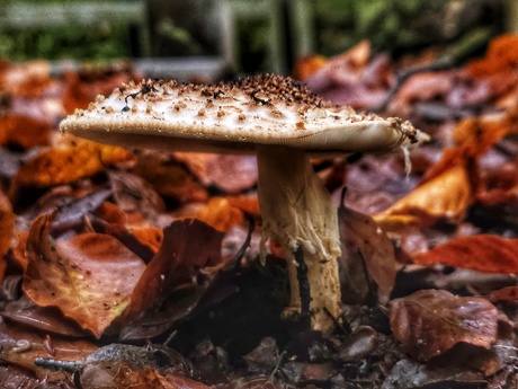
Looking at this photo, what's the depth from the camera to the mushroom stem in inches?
13 inches
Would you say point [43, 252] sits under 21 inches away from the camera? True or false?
true
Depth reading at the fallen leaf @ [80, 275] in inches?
13 inches
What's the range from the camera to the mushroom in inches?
13 inches
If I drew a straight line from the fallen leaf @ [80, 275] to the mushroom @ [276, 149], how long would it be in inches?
3 inches
